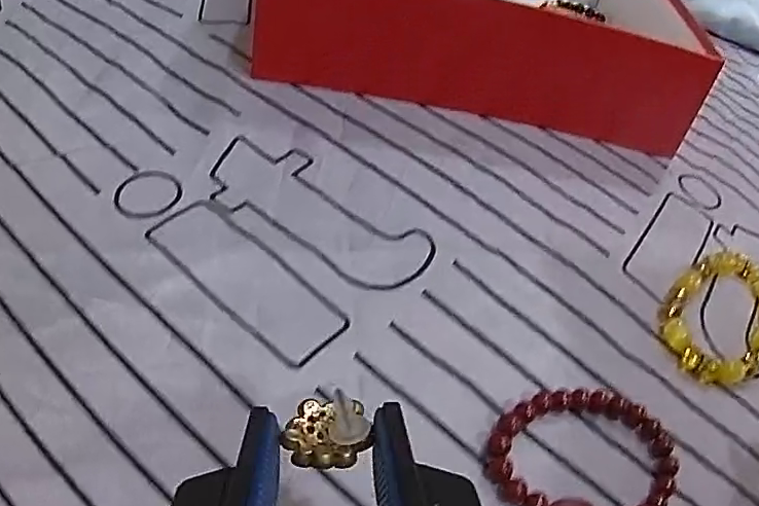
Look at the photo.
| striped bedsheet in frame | Yep |
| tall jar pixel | No tall jar in this image |
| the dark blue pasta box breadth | No dark blue pasta box in view |
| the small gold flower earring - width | 1.6 cm |
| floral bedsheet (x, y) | Not found |
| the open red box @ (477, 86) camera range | 28.7 cm |
